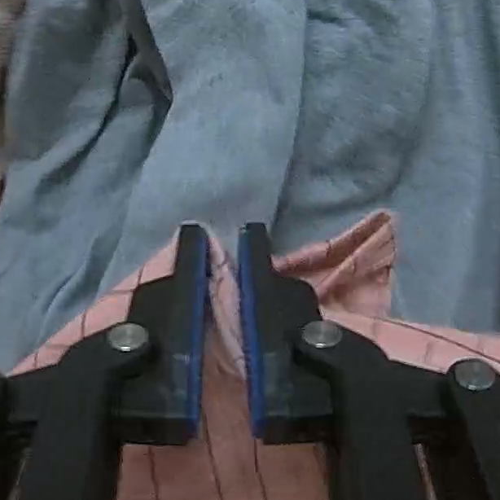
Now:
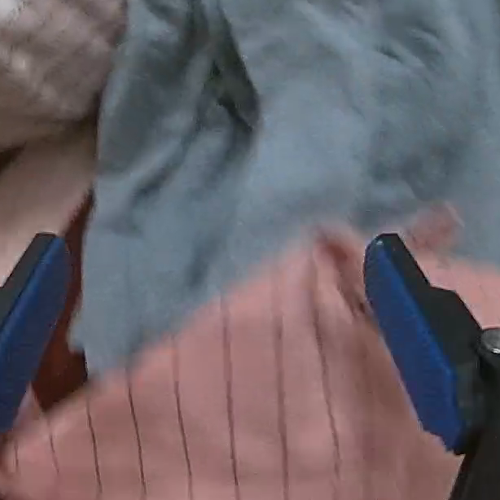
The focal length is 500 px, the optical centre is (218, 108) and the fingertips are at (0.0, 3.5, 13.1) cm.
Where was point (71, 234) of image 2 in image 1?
out of view
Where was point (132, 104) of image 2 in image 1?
[37, 81]
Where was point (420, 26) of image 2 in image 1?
out of view
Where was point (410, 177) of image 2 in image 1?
[352, 166]
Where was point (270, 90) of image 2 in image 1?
[181, 63]
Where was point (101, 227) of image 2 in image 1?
[7, 219]
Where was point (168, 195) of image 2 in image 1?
[81, 184]
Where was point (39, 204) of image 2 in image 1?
out of view
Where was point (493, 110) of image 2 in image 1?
[458, 86]
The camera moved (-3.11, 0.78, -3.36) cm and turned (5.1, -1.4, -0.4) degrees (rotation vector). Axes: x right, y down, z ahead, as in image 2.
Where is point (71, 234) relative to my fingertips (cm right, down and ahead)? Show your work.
Same point in image 1: out of view, so can't triangulate
Estimated depth ≈ 23.7 cm
Right of the camera ≈ -7.4 cm
Down from the camera ≈ 6.3 cm
From the fingertips = (right, down, depth) - fingertips = (-7.4, 6.3, 23.7) - (0.0, 3.5, 13.1) = (-7.4, 2.8, 10.6) cm
Is that point where the fingertips would close? no
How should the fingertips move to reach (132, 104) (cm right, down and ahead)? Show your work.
Same point in image 1: (37, 81)
Lens distortion: too large to triangulate
Estimated depth ≈ 24.2 cm
Right of the camera = (x - centre x) × depth / focal length = (132 - 218) × 24.2 / 500 = -4.2 cm
Down from the camera = (y - centre y) × depth / focal length = (104 - 108) × 24.2 / 500 = -0.2 cm
From the fingertips = (right, down, depth) - fingertips = (-4.2, -0.2, 24.2) - (0.0, 3.5, 13.1) = (-4.2, -3.7, 11.1) cm
Is that point where the fingertips would close? no
